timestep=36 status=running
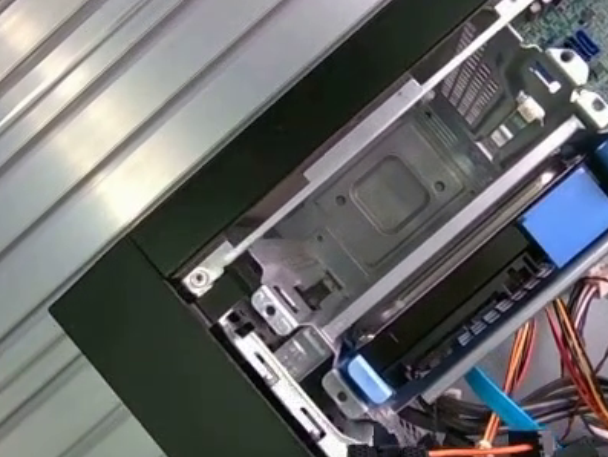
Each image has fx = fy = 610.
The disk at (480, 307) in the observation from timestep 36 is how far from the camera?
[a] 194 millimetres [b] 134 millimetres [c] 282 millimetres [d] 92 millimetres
a
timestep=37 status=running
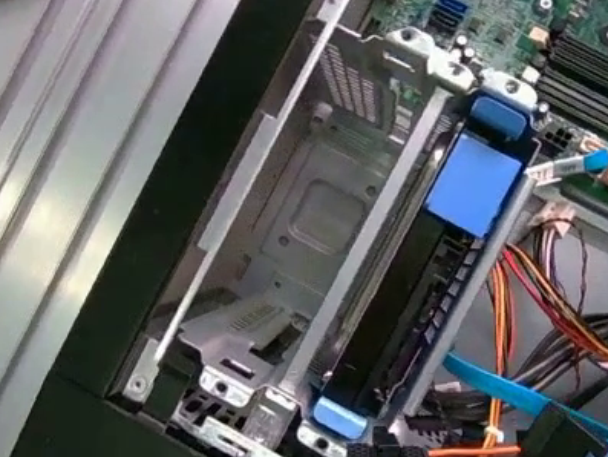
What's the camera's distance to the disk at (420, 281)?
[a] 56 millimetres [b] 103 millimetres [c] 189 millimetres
c
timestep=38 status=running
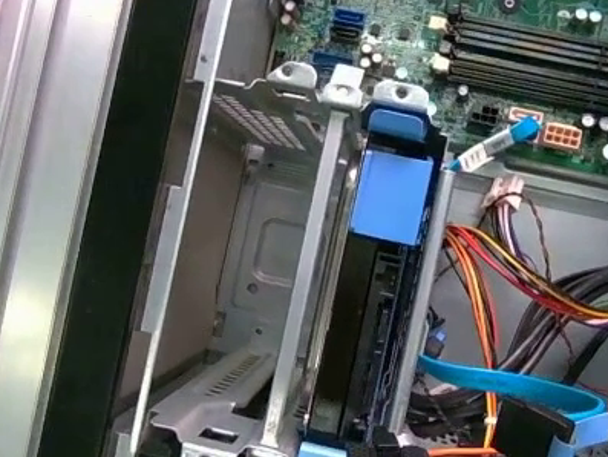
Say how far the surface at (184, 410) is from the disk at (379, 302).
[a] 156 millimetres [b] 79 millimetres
b
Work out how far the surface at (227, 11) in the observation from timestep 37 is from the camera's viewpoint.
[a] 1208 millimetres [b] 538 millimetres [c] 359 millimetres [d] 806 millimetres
c
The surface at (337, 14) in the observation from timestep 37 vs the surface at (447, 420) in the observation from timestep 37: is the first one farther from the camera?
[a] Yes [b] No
b
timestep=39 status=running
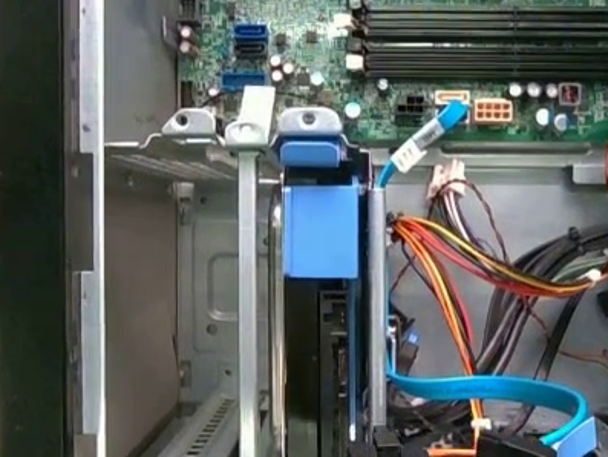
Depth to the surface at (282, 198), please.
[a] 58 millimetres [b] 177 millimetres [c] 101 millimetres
b
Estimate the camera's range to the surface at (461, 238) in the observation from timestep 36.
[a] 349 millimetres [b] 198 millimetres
b
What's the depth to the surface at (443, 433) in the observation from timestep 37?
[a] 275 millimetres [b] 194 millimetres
a
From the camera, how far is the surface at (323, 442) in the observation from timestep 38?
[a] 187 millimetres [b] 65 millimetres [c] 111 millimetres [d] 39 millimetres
a
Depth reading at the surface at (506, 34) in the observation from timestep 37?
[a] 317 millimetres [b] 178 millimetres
a
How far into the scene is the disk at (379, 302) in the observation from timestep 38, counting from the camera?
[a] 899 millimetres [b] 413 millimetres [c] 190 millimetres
c
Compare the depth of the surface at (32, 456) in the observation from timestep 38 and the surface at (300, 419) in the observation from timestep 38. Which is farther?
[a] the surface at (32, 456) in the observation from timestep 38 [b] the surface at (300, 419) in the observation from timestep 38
a
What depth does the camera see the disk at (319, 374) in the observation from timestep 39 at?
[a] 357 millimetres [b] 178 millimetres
b
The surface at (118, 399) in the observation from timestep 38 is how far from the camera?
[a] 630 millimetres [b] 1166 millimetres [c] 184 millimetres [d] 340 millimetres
c
